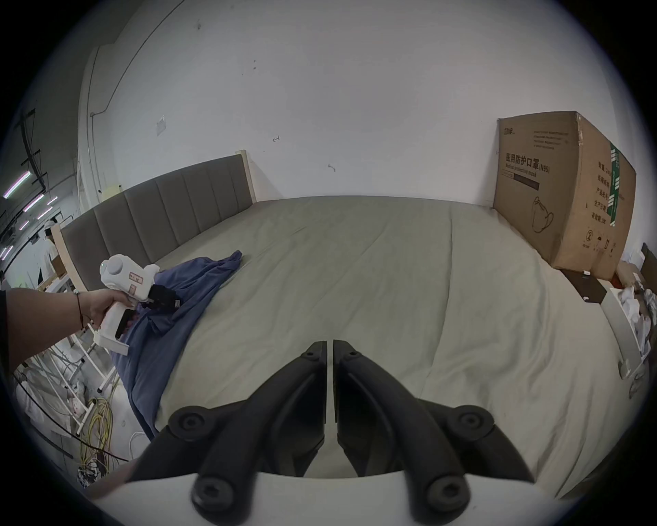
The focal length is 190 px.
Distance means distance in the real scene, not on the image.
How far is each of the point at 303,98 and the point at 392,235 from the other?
0.93 m

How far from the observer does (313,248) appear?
54.6 cm

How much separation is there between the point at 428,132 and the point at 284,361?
42.80 inches

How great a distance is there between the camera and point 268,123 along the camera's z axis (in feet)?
3.14

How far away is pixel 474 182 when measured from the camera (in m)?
0.78

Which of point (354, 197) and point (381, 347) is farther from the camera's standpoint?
point (354, 197)

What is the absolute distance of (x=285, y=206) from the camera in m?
1.00

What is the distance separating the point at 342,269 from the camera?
1.444 feet

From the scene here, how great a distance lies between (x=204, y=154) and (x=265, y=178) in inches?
25.89

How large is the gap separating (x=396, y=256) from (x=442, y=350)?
26.8 cm

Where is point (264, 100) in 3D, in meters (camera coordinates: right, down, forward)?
(-0.391, -0.995, 0.870)

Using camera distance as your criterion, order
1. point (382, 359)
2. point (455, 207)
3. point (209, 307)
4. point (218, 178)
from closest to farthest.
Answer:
point (382, 359), point (209, 307), point (455, 207), point (218, 178)

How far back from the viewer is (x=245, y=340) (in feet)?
0.96

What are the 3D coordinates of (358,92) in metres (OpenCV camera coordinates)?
(0.151, -0.867, 0.734)

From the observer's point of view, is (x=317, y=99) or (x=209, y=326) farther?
(x=317, y=99)

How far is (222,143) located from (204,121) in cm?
30.2

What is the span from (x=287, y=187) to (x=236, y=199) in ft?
1.09

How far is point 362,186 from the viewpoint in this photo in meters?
1.02

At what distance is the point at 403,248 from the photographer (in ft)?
1.62

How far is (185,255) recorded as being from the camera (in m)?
0.64

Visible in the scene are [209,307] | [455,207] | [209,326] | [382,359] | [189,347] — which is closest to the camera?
[382,359]

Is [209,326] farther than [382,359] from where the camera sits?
Yes

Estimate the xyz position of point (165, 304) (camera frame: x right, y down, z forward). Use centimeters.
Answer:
(-36.0, 9.2, 32.5)
